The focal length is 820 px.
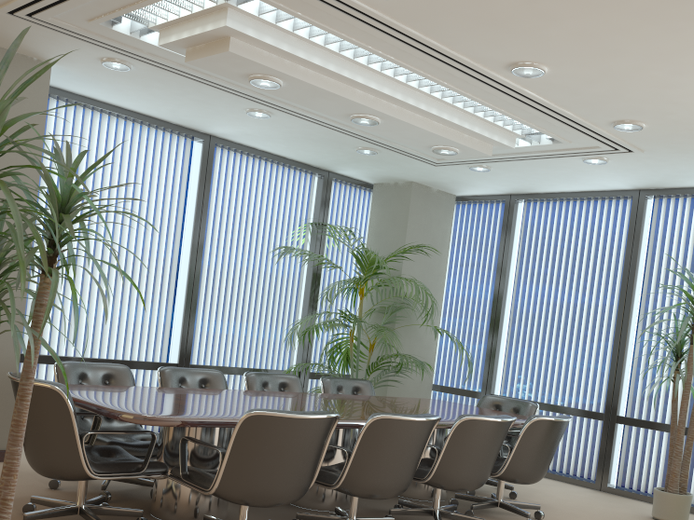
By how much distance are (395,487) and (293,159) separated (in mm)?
4828

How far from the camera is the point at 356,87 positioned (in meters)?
5.70

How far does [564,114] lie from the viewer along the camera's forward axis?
6.05 metres

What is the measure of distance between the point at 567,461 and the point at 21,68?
635 cm

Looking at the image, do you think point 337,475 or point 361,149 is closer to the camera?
point 337,475

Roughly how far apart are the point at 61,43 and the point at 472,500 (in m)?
4.53

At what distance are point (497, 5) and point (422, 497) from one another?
3878 millimetres

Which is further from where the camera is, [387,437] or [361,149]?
[361,149]

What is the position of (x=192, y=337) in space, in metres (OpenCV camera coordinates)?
(-1.53, 0.77, 8.09)

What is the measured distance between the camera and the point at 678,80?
16.8 feet

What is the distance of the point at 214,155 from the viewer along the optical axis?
842 centimetres

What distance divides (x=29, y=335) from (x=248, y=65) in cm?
320

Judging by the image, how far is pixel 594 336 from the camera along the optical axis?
8575mm

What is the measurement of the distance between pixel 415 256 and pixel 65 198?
7.14 meters

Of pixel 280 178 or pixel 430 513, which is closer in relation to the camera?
pixel 430 513

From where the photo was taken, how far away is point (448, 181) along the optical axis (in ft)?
29.8

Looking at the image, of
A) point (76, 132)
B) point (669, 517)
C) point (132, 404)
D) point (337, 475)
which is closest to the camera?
point (132, 404)

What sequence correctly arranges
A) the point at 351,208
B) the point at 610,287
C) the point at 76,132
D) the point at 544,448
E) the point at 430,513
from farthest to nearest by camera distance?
the point at 351,208 > the point at 610,287 > the point at 76,132 > the point at 544,448 > the point at 430,513

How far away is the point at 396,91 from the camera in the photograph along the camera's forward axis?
584 centimetres

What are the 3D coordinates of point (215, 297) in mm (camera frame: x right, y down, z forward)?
(-1349, 388, 8400)

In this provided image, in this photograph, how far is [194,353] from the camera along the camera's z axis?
8.23 metres

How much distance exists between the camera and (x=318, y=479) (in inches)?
192

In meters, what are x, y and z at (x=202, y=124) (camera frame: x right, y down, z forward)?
(-1.34, -1.25, 7.80)
